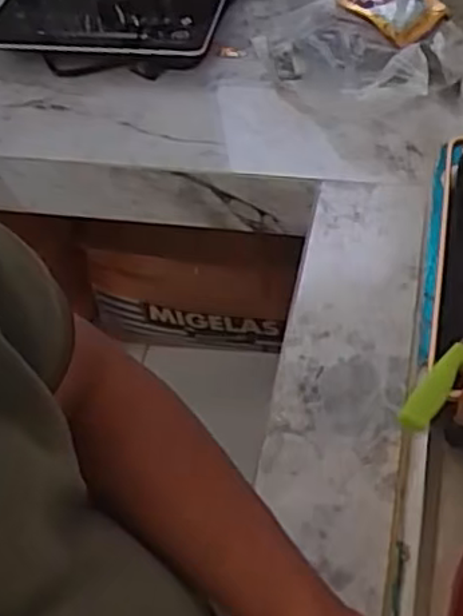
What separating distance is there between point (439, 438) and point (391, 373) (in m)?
0.067

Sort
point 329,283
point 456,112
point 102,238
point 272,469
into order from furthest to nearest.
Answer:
point 102,238
point 456,112
point 329,283
point 272,469

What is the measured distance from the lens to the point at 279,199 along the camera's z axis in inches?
32.36

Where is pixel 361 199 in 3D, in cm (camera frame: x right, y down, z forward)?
(13.1, -10.8, 76.1)

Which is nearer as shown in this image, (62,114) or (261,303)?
(62,114)

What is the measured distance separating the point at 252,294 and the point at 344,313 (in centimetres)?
65.8

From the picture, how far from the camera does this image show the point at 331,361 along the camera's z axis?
682 mm

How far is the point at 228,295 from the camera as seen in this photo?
137.2 cm

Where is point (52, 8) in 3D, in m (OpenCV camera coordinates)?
(-0.245, -0.411, 1.044)

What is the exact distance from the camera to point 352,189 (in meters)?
0.772

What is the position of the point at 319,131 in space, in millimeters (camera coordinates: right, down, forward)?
(96, -194, 834)

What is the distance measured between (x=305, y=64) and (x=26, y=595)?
682 mm

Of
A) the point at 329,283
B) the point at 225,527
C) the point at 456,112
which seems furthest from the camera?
the point at 456,112

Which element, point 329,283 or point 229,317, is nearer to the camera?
point 329,283

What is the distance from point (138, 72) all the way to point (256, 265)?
0.512 metres

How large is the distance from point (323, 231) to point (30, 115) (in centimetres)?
37.2

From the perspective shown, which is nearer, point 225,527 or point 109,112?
point 225,527

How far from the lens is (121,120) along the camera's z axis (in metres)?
0.861

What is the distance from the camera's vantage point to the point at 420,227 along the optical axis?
0.735 meters

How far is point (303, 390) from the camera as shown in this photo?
0.670 metres

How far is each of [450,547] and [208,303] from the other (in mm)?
854

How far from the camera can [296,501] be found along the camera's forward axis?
24.36 inches

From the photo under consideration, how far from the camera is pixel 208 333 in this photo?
4.905 ft
